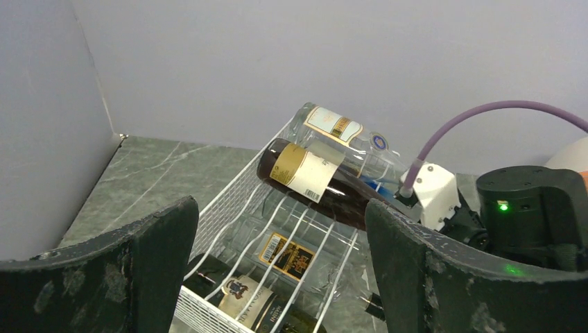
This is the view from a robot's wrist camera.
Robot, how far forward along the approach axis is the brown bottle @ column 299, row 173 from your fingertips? 186 millimeters.
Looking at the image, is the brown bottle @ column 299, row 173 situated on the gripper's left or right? Right.
